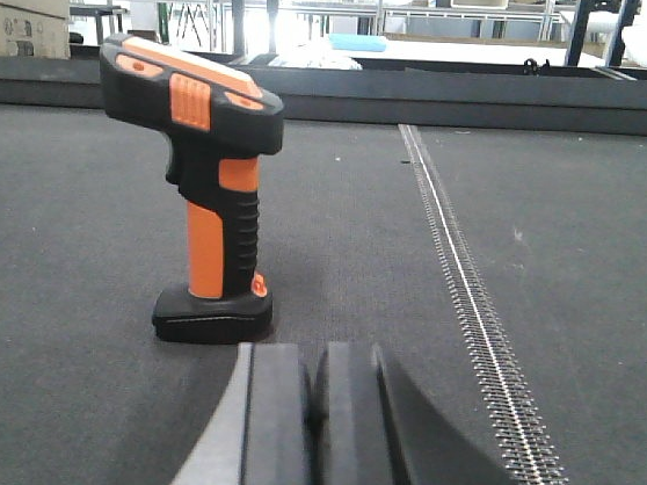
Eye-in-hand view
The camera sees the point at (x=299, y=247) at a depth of 52.0 cm.
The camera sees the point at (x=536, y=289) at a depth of 46.7 cm.
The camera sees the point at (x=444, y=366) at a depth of 37.1 cm.
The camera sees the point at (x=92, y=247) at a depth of 49.9 cm.
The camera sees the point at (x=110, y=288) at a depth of 44.0 cm.
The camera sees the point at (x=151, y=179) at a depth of 66.6 cm.
